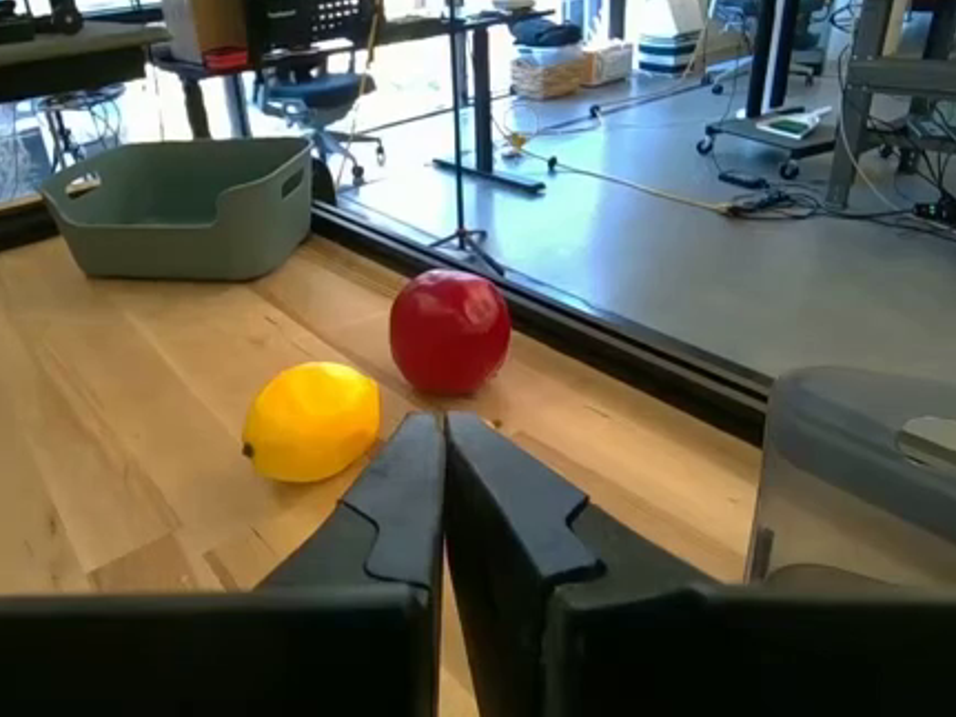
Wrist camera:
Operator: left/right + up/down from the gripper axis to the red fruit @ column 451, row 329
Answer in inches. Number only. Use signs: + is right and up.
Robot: [0.9, -3.1]
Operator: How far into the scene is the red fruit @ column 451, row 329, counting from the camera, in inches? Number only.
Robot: 14.5
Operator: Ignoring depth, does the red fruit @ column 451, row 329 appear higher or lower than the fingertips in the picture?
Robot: higher
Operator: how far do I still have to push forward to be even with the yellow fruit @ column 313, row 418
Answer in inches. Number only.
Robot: 7.3
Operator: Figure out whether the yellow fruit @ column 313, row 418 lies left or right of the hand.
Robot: left
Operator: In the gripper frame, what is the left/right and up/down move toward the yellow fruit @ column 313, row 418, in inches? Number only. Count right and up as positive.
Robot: [-1.7, -3.8]
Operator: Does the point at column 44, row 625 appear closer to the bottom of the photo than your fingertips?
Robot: yes
